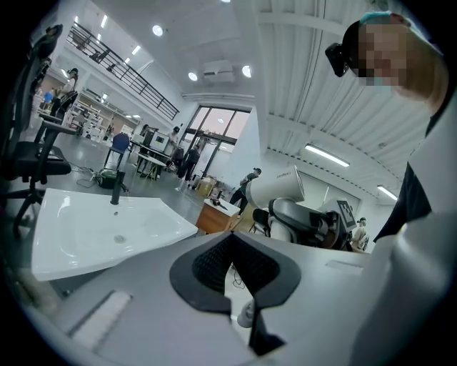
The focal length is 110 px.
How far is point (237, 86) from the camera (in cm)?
413.8
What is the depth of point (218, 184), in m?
4.184
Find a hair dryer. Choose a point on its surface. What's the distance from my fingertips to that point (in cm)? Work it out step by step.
Where the fingertips would meet: pixel (237, 228), depth ≈ 11.0 cm
Hair dryer: pixel (275, 191), depth ≈ 17.7 cm
Ahead = object depth - fingertip depth = 17.7 - 11.0 = 6.7 cm
Right of the fingertips ≈ 6.9 cm
Down from the fingertips ≈ -3.1 cm
Distance = sqrt(ahead^2 + right^2 + down^2) = sqrt(6.7^2 + 6.9^2 + (-3.1)^2) = 10.1 cm
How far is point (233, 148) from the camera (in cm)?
425.5
